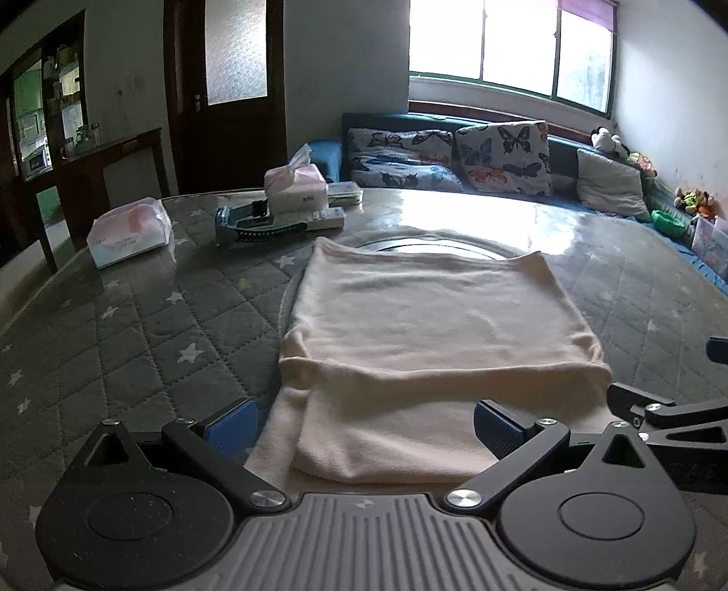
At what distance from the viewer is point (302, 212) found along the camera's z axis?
462 mm

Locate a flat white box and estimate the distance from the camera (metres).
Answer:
(318, 220), 0.438 metres

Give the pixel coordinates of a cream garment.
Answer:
[427, 328]

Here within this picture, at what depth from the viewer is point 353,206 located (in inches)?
20.66

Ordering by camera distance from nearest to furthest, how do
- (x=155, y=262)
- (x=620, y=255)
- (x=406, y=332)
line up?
(x=406, y=332)
(x=155, y=262)
(x=620, y=255)

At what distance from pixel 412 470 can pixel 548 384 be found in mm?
120

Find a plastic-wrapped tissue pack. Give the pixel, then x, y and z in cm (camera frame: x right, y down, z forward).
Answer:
(130, 232), at (-33.3, -12.5, 38.1)

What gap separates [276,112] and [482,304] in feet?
7.316

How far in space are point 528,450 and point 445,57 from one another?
309.3cm

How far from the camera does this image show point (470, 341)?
27.9cm

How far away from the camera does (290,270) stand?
14.43 inches

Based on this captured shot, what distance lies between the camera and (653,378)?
23.4 centimetres

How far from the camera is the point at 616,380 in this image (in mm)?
236

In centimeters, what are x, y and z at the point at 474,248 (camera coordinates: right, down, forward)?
(14.2, -9.4, 42.1)

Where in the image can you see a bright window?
[509,42]

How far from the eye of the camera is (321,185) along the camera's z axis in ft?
1.522

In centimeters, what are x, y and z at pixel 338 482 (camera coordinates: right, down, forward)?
(-1.5, 8.8, 16.8)

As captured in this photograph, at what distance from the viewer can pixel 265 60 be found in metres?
1.841

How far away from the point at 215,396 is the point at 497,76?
3.176 m

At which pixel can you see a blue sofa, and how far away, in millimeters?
[563, 154], 1799 millimeters

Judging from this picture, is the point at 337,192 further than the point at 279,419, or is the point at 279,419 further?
the point at 337,192

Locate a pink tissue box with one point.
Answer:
[296,181]

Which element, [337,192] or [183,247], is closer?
[183,247]
